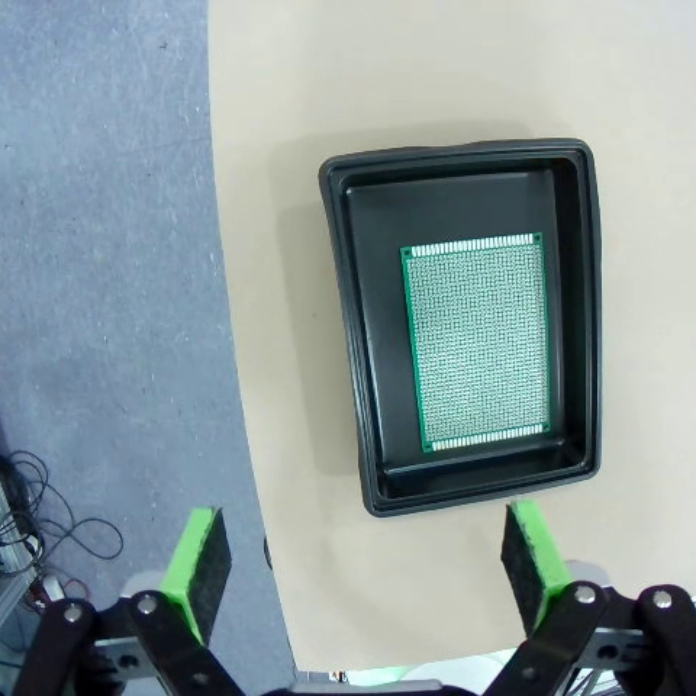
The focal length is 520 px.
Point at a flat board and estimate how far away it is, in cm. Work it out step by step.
Pixel: (474, 341)
Edge pixels: (412, 349), (547, 335)
Span in pixels = √((547 - 412)² + (349 - 335)²) = 136 px
Physical span ≈ 8.0 cm
Depth = focal length · physical span / span in pixels = 520 · 8.0 / 136 = 30.6 cm
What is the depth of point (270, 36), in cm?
23.9
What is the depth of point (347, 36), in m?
0.242
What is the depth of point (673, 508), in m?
0.334
